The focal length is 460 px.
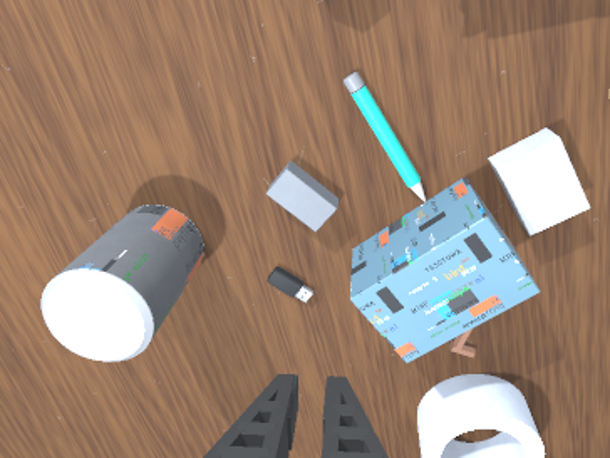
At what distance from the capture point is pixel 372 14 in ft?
1.01

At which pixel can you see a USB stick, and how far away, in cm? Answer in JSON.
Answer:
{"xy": [289, 284], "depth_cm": 40.2}

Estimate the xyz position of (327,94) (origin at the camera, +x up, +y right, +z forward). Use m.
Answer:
(0.100, 0.020, 0.336)

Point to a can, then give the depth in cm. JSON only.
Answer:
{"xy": [123, 284], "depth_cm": 30.2}

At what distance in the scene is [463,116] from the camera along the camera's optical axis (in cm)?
32.9

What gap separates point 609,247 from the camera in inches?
14.14

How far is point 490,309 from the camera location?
0.31 meters

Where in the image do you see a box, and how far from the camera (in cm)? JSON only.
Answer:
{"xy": [438, 272], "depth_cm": 30.5}

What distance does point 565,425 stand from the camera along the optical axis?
0.45 metres

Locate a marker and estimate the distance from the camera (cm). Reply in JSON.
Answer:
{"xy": [384, 133], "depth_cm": 33.1}

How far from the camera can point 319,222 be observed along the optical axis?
36.0 cm

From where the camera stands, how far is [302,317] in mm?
430

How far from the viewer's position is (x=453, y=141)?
339mm

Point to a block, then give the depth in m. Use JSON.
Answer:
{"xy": [304, 197], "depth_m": 0.352}
